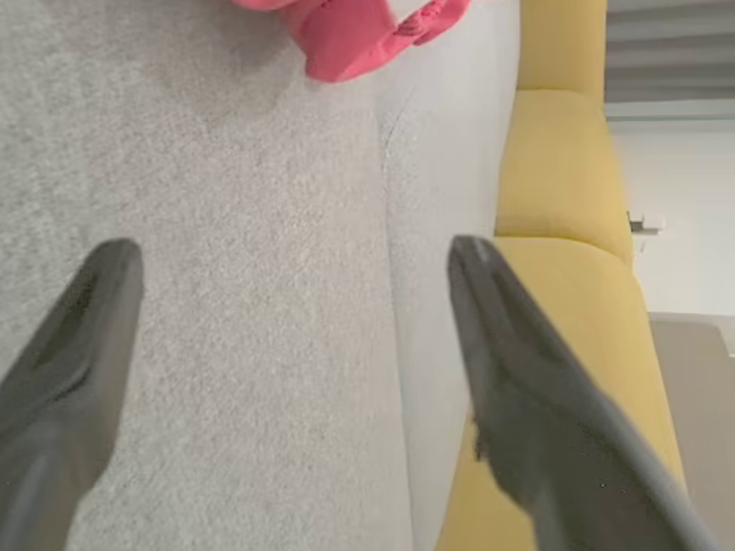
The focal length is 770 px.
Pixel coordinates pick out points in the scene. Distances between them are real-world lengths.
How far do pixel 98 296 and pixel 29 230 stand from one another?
73 mm

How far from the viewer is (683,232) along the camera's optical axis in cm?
224.1

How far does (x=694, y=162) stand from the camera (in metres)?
2.65

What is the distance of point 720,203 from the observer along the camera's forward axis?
2.37 metres

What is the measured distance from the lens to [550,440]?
0.08 m

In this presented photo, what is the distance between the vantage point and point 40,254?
0.15 m

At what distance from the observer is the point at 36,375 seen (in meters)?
0.08

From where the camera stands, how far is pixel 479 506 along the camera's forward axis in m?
1.02

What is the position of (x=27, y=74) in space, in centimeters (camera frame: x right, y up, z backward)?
(-6.9, 4.1, -14.7)

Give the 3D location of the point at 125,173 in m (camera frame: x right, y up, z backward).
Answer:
(-0.055, 0.023, -0.168)

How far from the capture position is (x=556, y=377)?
82 mm

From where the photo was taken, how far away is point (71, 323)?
0.286ft

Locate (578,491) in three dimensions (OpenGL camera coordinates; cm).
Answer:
(1.9, -1.9, -7.3)
